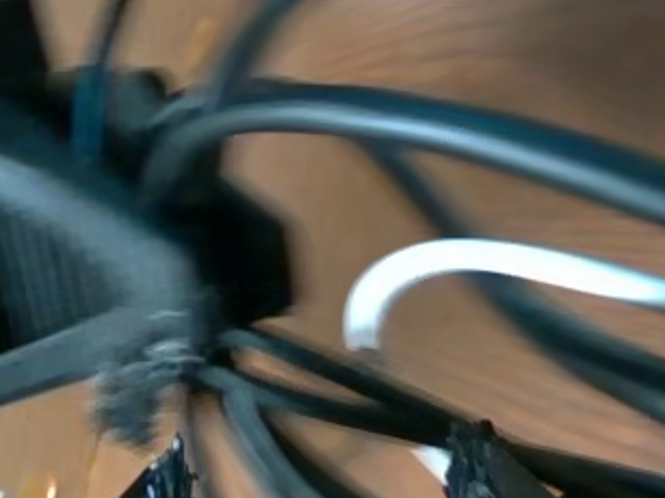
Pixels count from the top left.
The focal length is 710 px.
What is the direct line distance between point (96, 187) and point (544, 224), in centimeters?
22.3 cm
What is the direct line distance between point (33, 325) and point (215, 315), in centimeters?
4.5 cm
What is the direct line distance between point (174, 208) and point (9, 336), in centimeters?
4.9 cm
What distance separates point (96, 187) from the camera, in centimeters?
11.2 cm
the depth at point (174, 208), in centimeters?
11.1 cm
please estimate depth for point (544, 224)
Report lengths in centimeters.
29.6 cm
